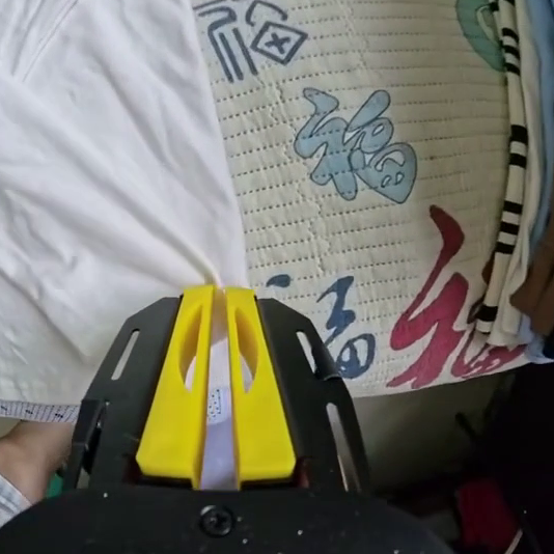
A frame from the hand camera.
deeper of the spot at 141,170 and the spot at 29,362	The spot at 29,362
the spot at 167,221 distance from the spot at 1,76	193 millimetres
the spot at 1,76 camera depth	131 millimetres
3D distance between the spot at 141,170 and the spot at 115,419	173 millimetres
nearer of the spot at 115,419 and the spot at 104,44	The spot at 115,419
